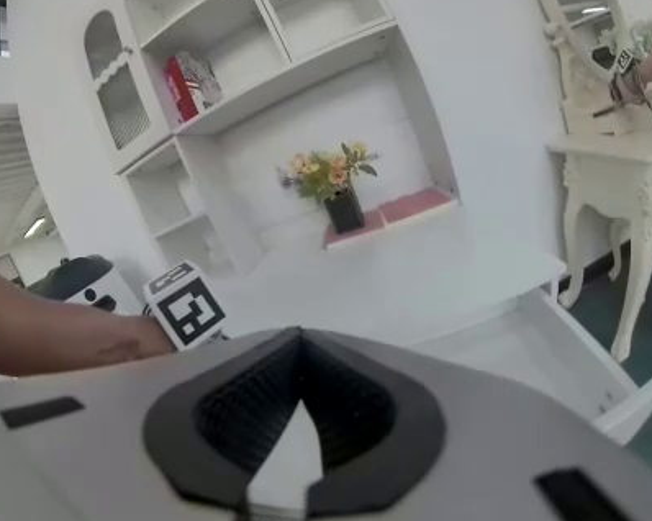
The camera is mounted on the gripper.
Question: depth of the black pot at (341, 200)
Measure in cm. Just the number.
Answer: 70.7

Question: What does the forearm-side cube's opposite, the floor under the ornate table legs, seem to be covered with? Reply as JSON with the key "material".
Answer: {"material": "carpet"}

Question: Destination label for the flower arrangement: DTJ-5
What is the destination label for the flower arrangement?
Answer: DTJ-5

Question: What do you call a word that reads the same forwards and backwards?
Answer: A word that reads the same in both directions is called a palindrome.

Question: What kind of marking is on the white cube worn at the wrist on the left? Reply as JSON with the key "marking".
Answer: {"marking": "black and white square marker code"}

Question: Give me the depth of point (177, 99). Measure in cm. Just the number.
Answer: 60.4

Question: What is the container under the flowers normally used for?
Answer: Holding plants or flowers

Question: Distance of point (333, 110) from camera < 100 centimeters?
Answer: yep

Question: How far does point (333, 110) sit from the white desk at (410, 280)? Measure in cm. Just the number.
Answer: 62.8

